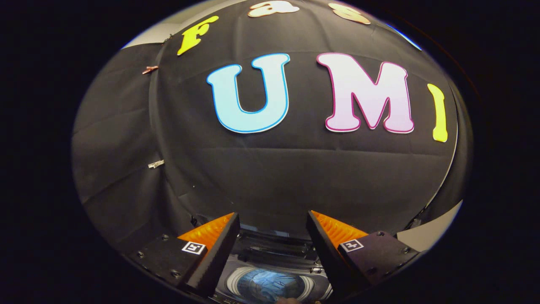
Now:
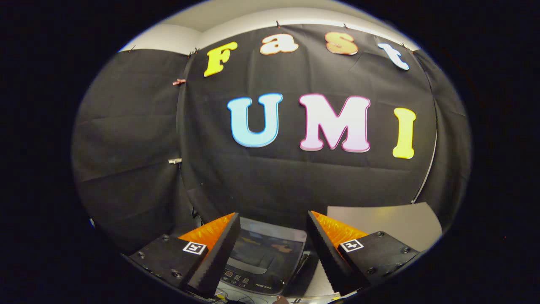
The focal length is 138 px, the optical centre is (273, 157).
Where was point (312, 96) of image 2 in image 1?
[335, 55]
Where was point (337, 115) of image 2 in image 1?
[374, 81]
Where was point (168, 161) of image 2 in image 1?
[148, 166]
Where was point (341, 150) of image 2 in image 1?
[382, 130]
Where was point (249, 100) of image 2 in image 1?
[237, 67]
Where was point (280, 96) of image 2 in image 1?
[286, 56]
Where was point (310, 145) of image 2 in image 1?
[342, 125]
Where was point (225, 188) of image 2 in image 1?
[221, 193]
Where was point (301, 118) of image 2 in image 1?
[324, 85]
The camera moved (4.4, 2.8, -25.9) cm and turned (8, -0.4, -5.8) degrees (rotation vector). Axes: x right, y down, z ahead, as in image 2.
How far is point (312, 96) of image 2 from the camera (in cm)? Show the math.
Match in image 1: (335, 55)
Lens distortion: too large to triangulate
Depth by eye ≈ 59.8 cm
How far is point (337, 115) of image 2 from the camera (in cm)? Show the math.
Match in image 1: (374, 81)
Lens distortion: too large to triangulate
Depth by eye ≈ 58.1 cm
